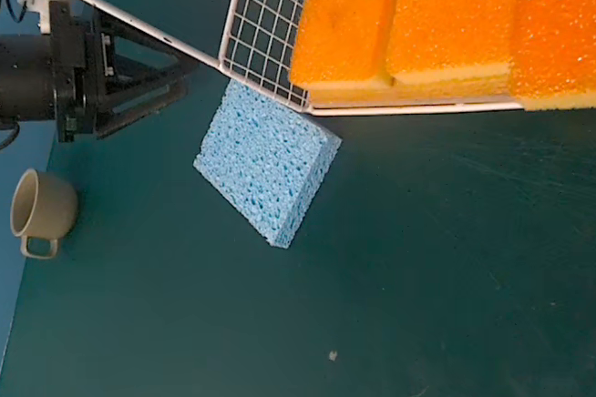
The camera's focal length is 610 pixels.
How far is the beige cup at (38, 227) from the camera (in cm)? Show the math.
True span ≈ 9.0 cm
Opposite edges: (29, 257), (56, 175)
Apparent span = √((56 - 29)² + (257 - 175)²) = 86 px
Distance from the camera = focal length · true span / apparent span = 610 · 9.0 / 86 = 63.8 cm
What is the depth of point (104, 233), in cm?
59.9
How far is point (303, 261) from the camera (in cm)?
38.7
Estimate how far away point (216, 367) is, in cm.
42.5
